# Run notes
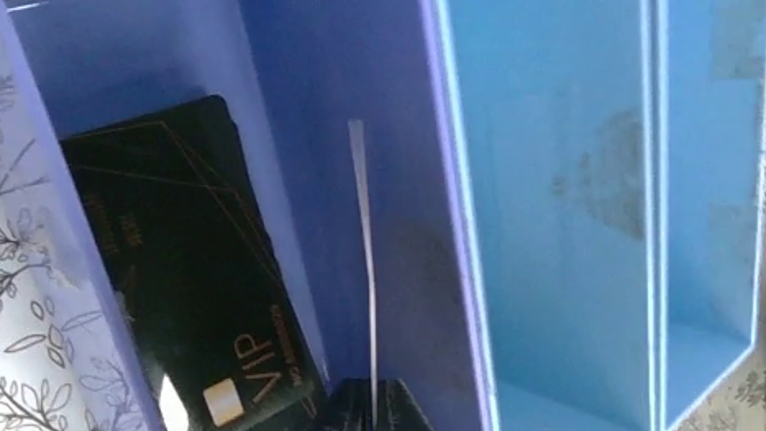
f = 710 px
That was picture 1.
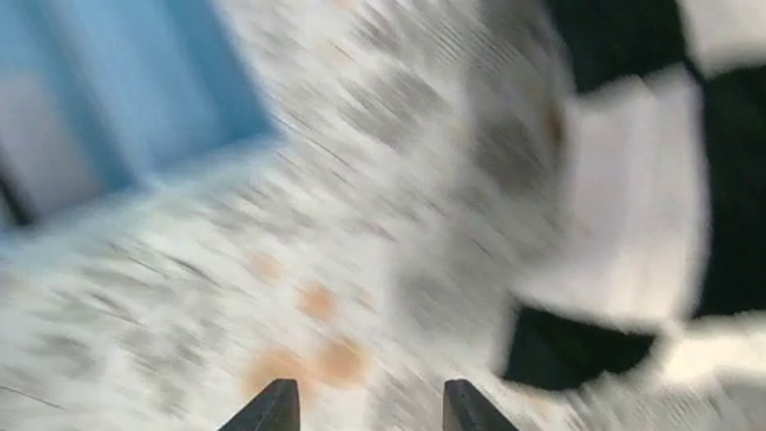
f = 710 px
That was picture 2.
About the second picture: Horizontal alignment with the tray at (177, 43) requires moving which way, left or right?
left
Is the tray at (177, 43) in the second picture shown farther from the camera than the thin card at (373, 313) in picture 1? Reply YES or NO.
YES
